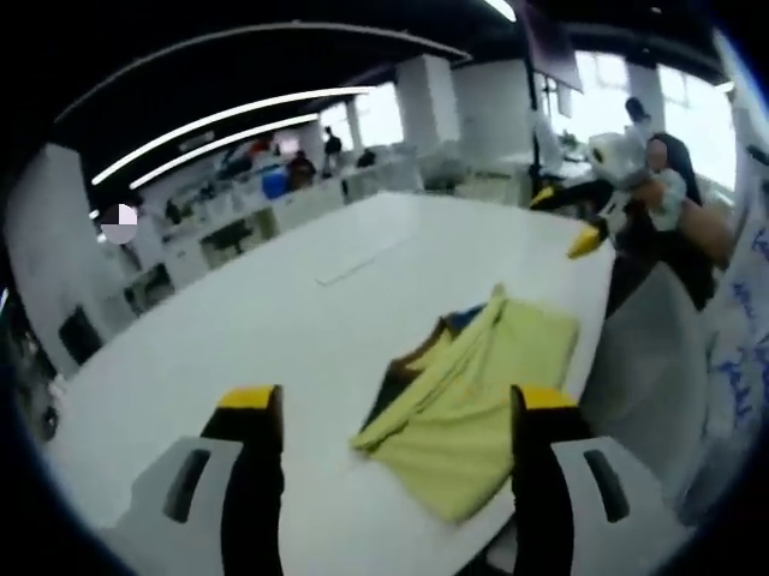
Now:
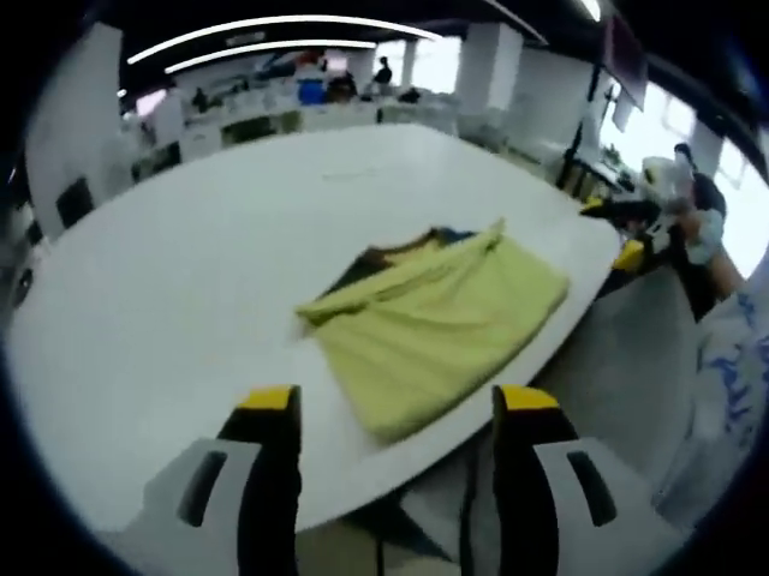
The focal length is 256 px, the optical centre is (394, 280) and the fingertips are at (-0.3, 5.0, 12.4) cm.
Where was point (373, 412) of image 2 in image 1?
[444, 506]
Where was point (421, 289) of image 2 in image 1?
[451, 387]
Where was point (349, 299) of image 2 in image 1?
[393, 422]
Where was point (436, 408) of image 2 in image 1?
[492, 486]
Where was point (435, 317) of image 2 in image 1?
[470, 409]
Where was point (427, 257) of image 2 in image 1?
[445, 353]
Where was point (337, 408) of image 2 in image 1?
[414, 512]
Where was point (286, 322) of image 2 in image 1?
[345, 455]
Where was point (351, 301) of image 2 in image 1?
[396, 422]
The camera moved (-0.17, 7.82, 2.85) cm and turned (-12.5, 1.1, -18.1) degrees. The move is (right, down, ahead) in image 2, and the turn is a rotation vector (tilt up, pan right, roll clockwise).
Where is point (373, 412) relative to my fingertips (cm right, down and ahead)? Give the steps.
In image 1: (444, 506)
Lens distortion: too large to triangulate
Depth by eye ≈ 20.5 cm
Right of the camera ≈ -1.8 cm
Down from the camera ≈ 11.7 cm
Offset = (right, down, depth) − fingertips = (-1.8, 11.7, 20.5) − (-0.3, 5.0, 12.4) = (-1.5, 6.7, 8.1) cm
Between the fingers? no
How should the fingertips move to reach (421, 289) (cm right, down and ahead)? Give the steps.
In image 1: (451, 387)
Lens distortion: too large to triangulate
Depth by eye ≈ 31.3 cm
Right of the camera = (x − centre x) × depth / focal length = (421 − 394) × 31.3 / 256 = 3.3 cm
Down from the camera = (y − centre y) × depth / focal length = (289 − 280) × 31.3 / 256 = 1.1 cm
Offset = (right, down, depth) − fingertips = (3.3, 1.1, 31.3) − (-0.3, 5.0, 12.4) = (3.6, -3.9, 18.9) cm
Between the fingers? no
